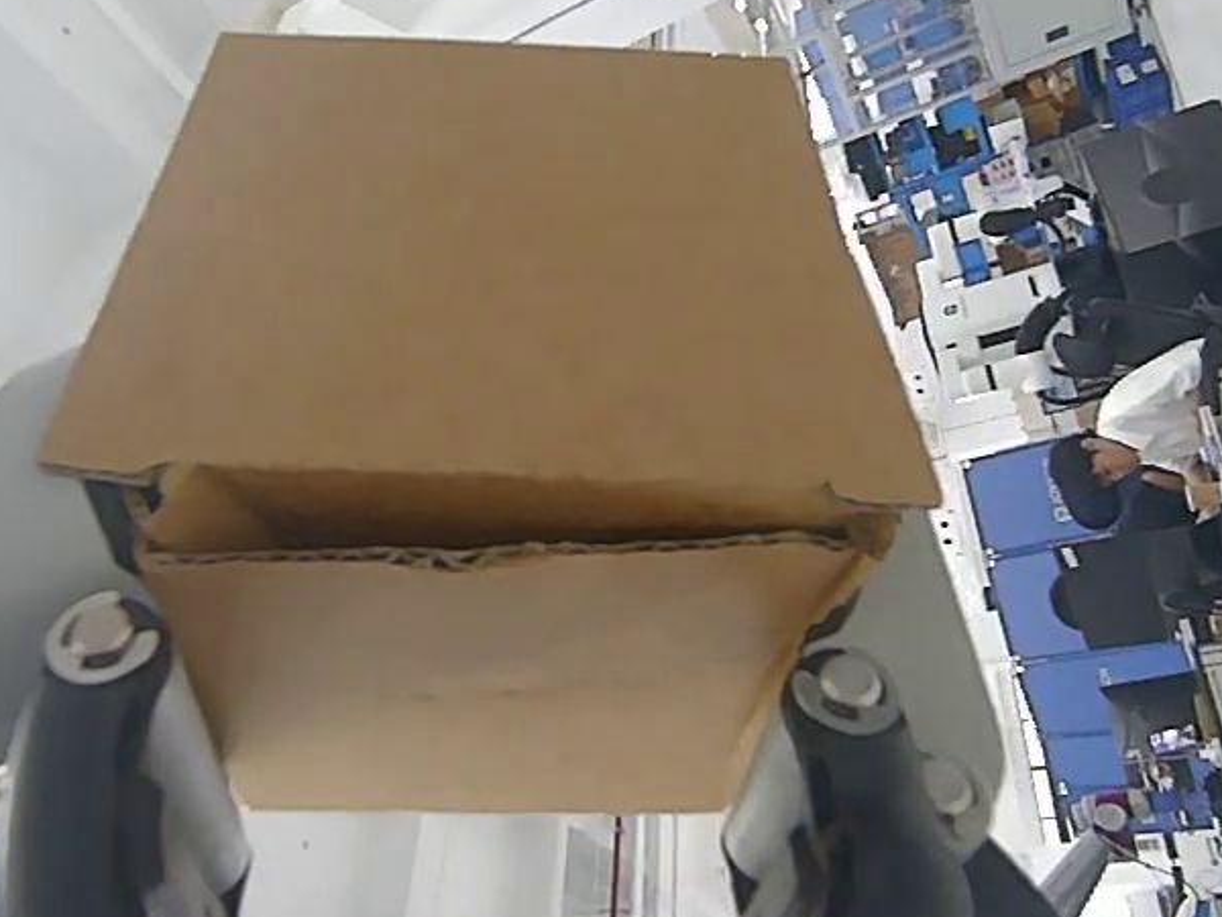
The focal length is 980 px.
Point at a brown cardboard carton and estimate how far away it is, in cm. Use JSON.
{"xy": [495, 400], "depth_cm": 9.8}
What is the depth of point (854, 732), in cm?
8.7
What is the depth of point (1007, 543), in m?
6.115
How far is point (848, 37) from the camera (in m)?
5.936
